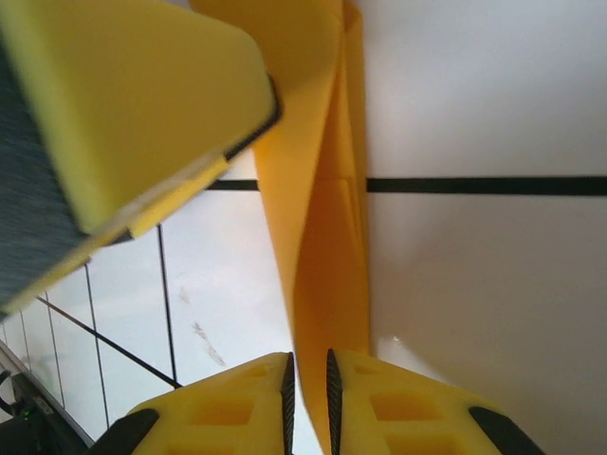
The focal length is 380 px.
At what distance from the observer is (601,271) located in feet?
0.232

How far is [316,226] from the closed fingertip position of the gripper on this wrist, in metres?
0.039

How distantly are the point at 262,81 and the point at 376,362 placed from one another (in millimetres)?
61

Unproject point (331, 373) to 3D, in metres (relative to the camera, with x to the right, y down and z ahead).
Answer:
(0.006, 0.031, 0.082)

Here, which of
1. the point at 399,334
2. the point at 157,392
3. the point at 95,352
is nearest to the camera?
the point at 399,334

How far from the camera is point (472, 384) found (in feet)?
0.295

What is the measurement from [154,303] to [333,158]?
135 millimetres

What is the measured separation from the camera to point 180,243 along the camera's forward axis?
0.165 metres

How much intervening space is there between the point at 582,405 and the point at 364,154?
73mm

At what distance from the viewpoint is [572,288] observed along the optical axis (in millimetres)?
74

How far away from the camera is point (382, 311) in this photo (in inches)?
4.07

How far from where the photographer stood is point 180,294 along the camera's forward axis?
172 mm

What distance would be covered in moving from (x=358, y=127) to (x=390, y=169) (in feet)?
0.046

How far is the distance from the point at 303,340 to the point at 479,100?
8.1 centimetres

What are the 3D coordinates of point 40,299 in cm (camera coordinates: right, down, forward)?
(-23.5, 6.0, 33.1)

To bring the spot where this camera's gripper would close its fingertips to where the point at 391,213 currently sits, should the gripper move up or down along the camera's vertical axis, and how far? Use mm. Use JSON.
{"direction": "up", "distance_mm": 39}

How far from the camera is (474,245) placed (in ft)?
0.279

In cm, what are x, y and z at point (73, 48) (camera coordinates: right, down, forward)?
(-2.9, -2.3, 4.6)

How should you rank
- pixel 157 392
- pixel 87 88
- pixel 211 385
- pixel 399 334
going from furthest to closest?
pixel 157 392 → pixel 399 334 → pixel 211 385 → pixel 87 88

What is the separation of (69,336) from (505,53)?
333 millimetres

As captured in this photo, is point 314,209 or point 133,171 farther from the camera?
point 314,209

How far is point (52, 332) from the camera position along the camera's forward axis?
12.68 inches

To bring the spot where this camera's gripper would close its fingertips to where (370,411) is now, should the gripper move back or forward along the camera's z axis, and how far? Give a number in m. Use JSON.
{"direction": "back", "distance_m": 0.030}

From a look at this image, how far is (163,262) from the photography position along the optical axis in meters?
0.177

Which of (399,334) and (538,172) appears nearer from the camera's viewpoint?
(538,172)

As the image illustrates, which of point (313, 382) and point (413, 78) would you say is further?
point (313, 382)

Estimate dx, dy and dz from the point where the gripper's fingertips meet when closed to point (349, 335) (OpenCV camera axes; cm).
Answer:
(1.1, -0.5, 1.4)
